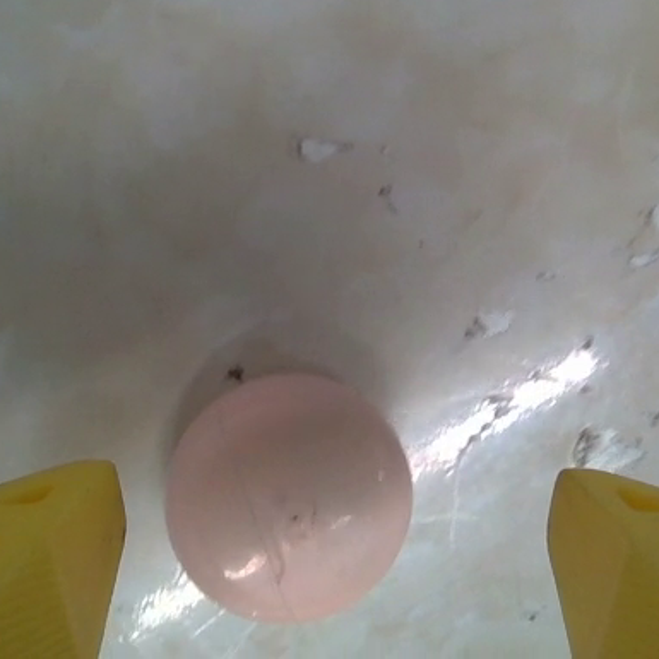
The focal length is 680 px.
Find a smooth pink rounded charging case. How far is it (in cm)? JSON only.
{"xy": [288, 488], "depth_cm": 12.7}
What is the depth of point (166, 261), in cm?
14.1
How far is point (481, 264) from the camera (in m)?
0.150
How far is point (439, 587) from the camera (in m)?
0.154
